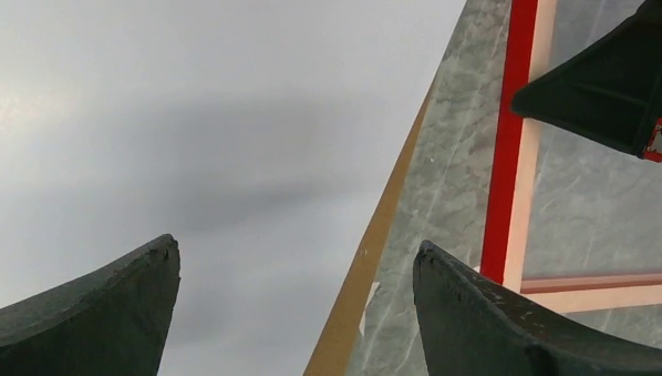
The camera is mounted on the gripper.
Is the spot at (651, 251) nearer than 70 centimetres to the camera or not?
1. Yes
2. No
1

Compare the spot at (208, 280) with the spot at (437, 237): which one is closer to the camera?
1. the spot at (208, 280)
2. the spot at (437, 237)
1

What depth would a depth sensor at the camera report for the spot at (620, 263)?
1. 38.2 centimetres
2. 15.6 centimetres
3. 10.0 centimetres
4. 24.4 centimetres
1

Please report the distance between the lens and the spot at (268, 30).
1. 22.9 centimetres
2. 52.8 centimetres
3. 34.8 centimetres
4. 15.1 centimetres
1

